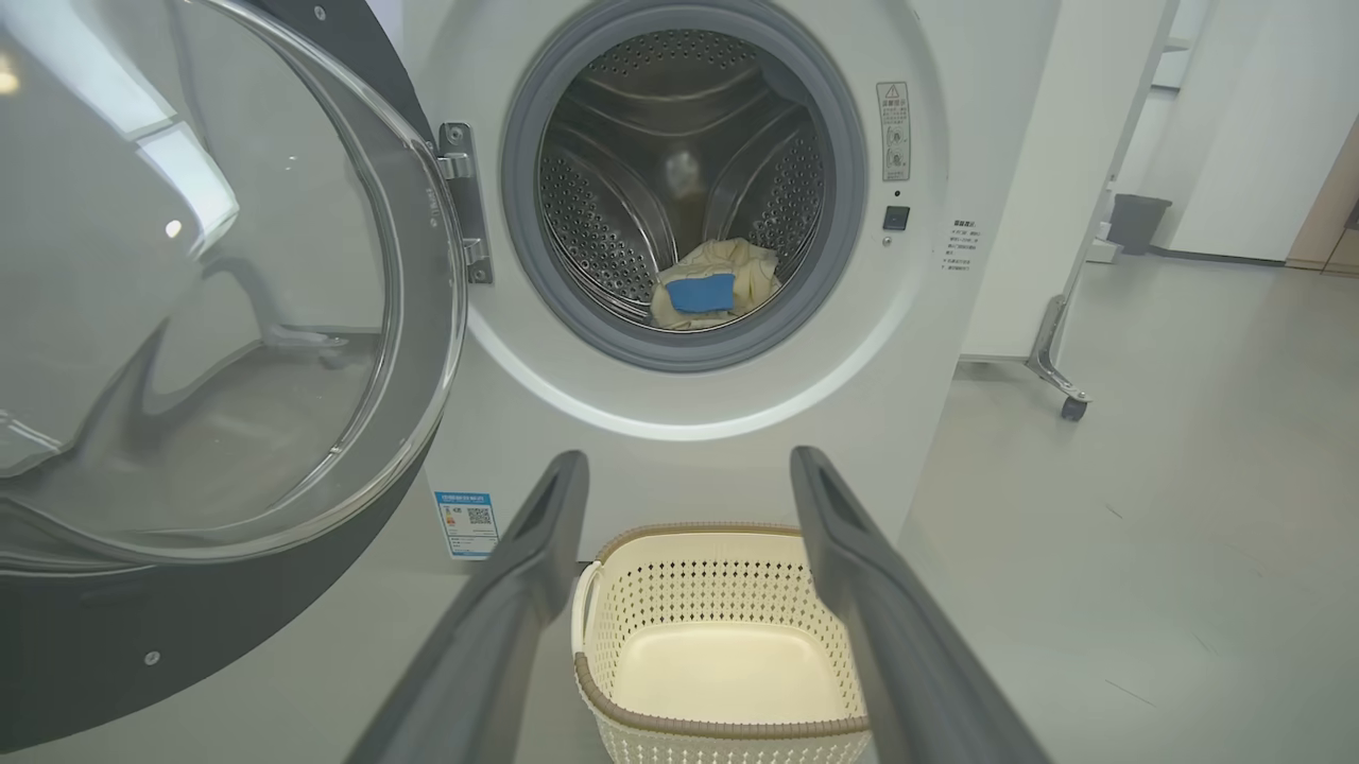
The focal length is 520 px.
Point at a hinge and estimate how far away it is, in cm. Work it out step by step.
Location: (454, 157)
Opposite edges: (450, 123), (475, 284)
Size in the image = √((475 - 450)² + (284 - 123)²) = 163 px
Actual size ≈ 13.6 cm
Distance = focal length × actual size / size in the image = 520 × 13.6 / 163 = 43.4 cm
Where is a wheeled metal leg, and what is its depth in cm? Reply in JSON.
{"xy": [1041, 357], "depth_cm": 121.3}
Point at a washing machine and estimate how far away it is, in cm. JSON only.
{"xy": [351, 229], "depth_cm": 31.8}
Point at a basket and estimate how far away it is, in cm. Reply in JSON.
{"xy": [709, 643], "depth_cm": 58.8}
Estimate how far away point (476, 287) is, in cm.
49.6
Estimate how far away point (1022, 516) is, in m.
0.828
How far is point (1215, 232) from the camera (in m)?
2.558
